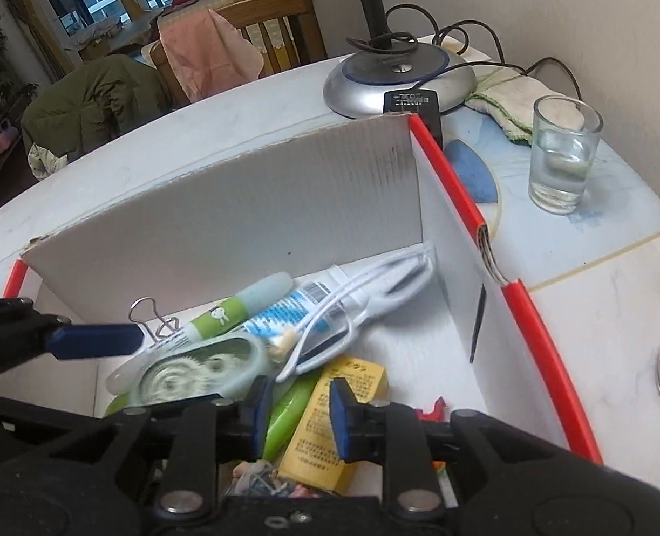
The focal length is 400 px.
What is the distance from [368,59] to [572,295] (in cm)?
35.8

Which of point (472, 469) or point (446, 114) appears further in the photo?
point (446, 114)

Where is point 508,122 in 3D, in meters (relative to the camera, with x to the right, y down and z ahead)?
(0.174, -0.142, 0.347)

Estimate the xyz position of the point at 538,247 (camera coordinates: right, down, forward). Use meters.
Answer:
(0.154, -0.017, 0.268)

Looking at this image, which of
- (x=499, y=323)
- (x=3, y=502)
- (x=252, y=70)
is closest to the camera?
(x=3, y=502)

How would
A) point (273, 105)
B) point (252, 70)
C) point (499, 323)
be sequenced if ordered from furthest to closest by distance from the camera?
point (252, 70) → point (273, 105) → point (499, 323)

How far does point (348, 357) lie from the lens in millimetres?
213

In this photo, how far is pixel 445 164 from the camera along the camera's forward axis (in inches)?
7.07

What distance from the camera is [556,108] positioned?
0.245m

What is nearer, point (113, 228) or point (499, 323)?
point (499, 323)

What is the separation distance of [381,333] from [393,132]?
12.3cm

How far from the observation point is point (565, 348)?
218 millimetres

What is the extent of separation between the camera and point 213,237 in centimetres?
25.3

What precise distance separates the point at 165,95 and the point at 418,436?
124.6 centimetres

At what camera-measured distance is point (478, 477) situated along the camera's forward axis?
65 millimetres

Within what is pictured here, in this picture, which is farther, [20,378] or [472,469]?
[20,378]

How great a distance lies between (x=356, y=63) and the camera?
440 millimetres

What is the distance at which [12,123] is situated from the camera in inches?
116.90

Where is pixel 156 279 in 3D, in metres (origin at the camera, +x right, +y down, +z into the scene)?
(-0.124, 0.007, 0.269)

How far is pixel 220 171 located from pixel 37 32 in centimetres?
514.1

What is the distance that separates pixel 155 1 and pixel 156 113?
3912 mm

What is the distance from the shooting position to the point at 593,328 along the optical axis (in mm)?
220

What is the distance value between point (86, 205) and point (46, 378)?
1.017 ft
